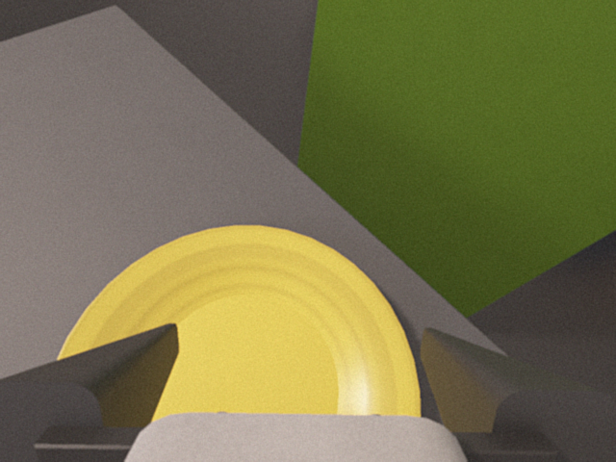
The depth of the point at <391, 130> is 27.8 in.
The depth of the plate @ <260, 326> is 9.7 in.
The depth of the point at <446, 166> is 26.0 in.
The depth of the point at <439, 164> is 26.3 in.
The depth of the point at <520, 189> is 22.7 in.
The depth of the point at <192, 192> is 11.8 in.
The distance from the camera to the point at <553, 39> is 17.1 in.
From the lens, the point at <295, 176> is about 12.5 in away.
